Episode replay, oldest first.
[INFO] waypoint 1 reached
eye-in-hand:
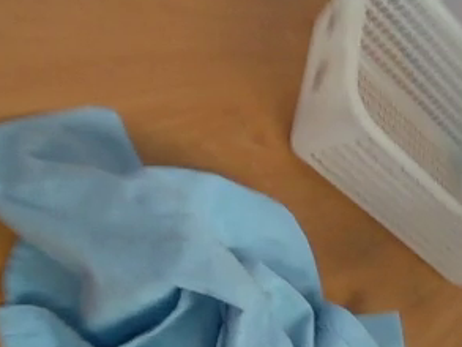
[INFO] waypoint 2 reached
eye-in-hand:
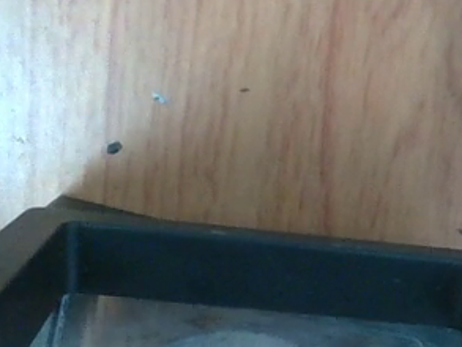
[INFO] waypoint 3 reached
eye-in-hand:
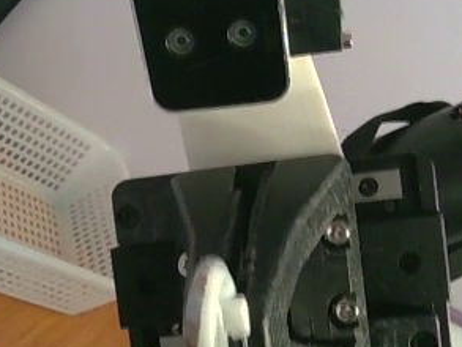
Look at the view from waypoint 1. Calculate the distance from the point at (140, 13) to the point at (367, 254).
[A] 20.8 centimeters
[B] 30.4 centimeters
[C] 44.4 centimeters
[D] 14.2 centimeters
[B]
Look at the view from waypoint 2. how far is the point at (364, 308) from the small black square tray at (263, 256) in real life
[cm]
1.7 centimeters
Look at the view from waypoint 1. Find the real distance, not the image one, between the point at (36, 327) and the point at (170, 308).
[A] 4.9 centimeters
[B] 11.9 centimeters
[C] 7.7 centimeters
[C]
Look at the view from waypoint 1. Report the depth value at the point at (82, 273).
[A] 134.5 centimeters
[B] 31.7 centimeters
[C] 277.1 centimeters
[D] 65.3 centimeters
[B]
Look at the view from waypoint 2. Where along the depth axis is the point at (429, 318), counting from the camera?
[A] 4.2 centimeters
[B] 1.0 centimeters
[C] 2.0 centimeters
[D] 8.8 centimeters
[D]
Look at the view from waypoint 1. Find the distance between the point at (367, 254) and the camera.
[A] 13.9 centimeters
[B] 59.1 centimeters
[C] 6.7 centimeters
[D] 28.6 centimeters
[B]
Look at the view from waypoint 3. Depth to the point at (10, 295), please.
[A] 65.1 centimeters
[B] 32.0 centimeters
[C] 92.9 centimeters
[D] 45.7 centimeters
[A]
